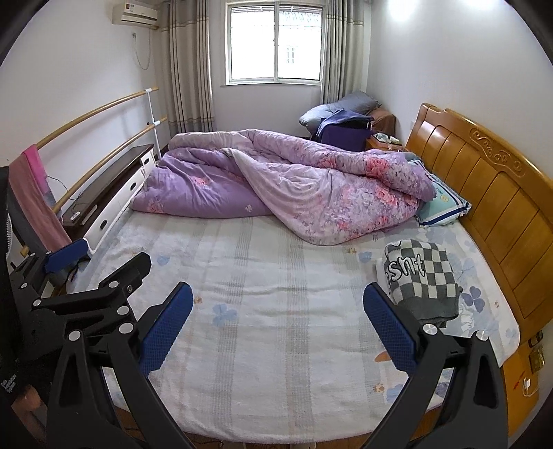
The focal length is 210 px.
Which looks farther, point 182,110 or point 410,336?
point 182,110

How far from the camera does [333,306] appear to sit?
671 mm

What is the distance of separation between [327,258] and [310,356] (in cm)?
40.5

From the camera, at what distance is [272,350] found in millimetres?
556

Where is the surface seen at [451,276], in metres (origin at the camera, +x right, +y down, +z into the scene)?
(0.634, 0.189, 0.559)

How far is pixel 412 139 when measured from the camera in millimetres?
1498

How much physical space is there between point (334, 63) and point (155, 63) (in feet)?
8.865

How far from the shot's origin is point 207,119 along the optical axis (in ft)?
9.442

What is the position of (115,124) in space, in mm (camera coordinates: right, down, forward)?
(-1898, -1178, 1765)

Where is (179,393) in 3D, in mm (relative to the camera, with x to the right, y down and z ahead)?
(-281, 487, 418)

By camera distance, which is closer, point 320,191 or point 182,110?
point 320,191

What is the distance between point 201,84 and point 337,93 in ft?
6.589

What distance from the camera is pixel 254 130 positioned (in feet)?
4.811

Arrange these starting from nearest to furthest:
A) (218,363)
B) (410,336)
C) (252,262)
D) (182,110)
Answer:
(410,336)
(218,363)
(252,262)
(182,110)

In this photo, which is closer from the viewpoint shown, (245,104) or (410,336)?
(410,336)

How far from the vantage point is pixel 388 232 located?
94.6cm

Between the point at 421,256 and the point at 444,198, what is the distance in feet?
2.246

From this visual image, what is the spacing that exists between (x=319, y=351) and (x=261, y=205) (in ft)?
2.220

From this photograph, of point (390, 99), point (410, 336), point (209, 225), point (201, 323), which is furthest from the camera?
point (390, 99)

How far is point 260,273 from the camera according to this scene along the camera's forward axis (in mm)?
775

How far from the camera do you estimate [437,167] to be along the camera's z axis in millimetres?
1199

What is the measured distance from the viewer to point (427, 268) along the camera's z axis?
60.4 cm

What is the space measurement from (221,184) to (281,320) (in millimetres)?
736
